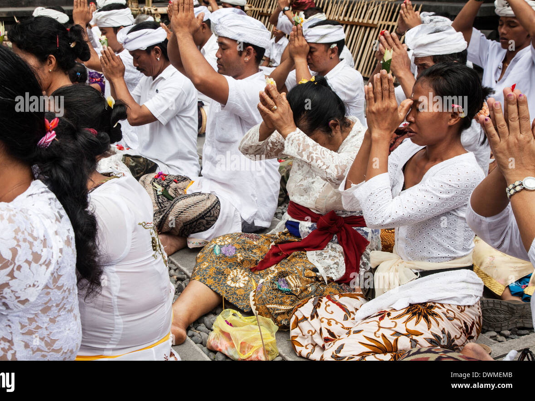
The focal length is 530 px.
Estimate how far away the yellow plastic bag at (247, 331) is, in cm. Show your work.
Opposite edges: (206, 342), (276, 342)
Real size ≈ 33.7 cm
Size in the image = 276 - 206 = 70 px
Depth = focal length × real size / size in the image = 530 × 33.7 / 70 = 255.2 cm
